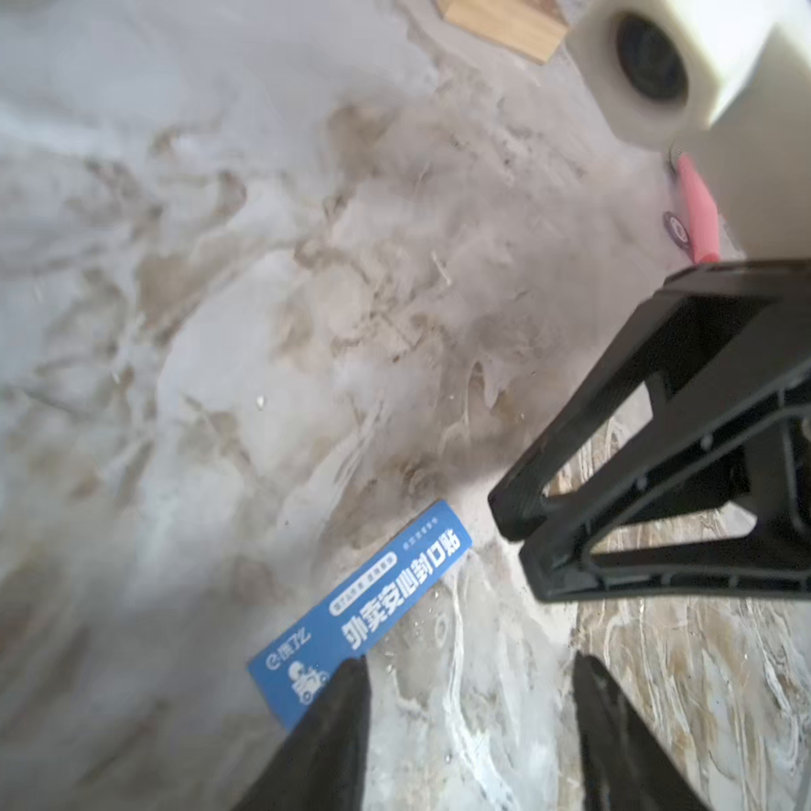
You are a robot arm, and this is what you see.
Can you tell me the distance from the gripper's fingers to the blue label seen at [343, 626]?
5.5 cm
